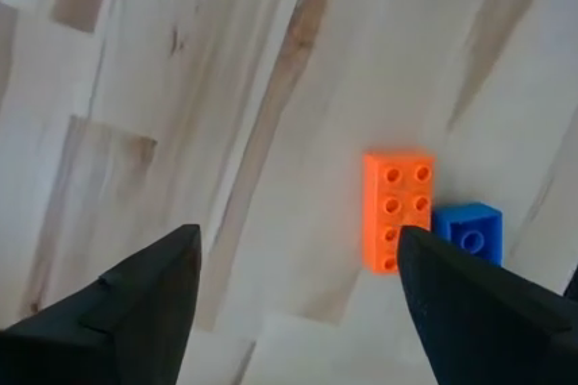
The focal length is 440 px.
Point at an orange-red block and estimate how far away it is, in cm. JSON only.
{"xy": [397, 172], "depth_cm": 22.3}
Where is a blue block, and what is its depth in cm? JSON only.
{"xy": [467, 223], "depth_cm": 23.9}
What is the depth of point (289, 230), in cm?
25.0
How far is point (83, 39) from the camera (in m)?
0.209
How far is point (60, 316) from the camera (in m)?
0.062
